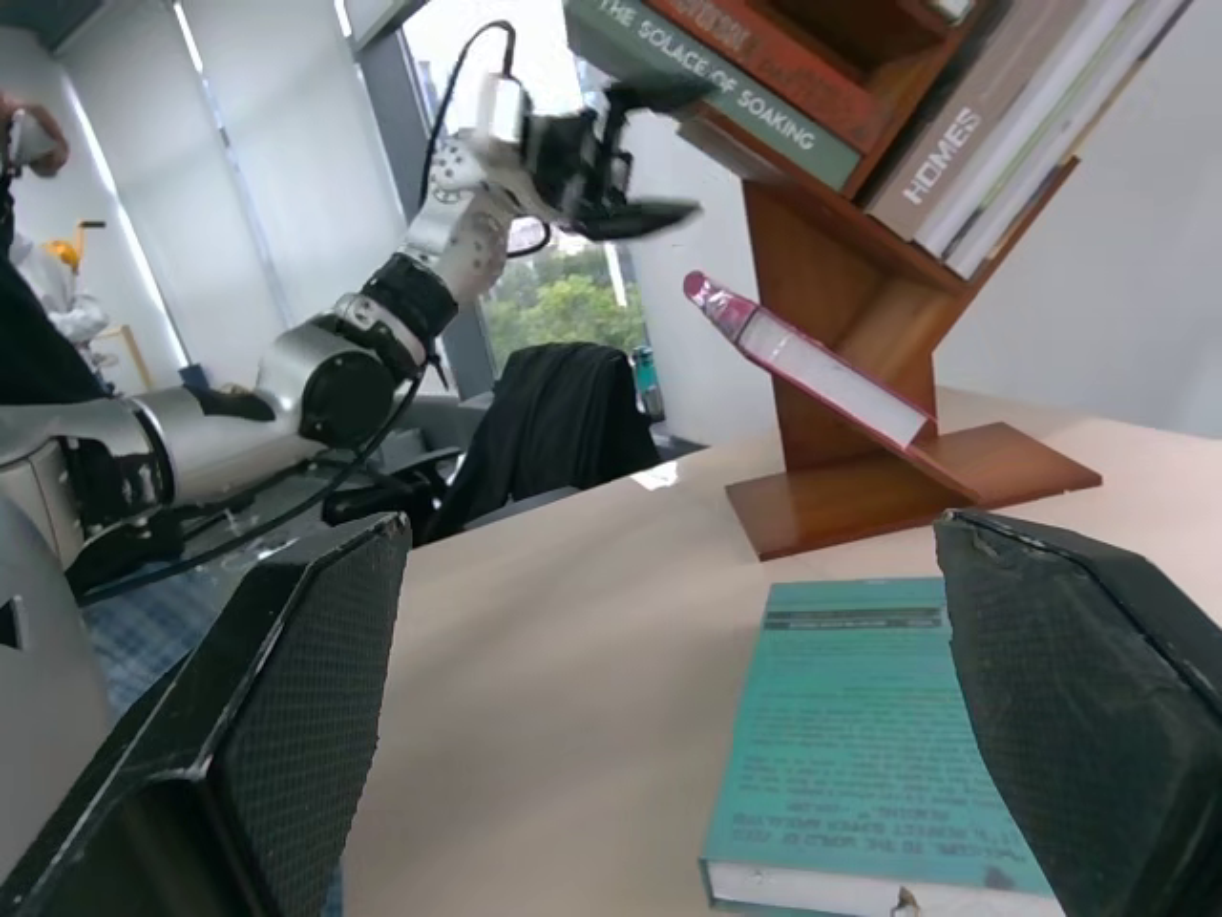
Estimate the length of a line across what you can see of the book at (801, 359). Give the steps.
Actual size ≈ 3.1 cm
Edge pixels: (788, 380), (814, 340)
Apparent size = √((814 - 788)² + (380 - 340)²) = 48 px
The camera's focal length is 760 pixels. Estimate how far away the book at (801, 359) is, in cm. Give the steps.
Distance from the camera = focal length · actual size / apparent size = 760 · 3.1 / 48 = 49.1 cm
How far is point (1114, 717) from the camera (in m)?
0.065
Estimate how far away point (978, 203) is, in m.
0.543
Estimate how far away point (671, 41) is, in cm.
50.8
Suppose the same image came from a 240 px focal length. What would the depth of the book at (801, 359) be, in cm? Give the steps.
Distance from the camera = focal length · actual size / apparent size = 240 · 3.1 / 48 = 15.5 cm
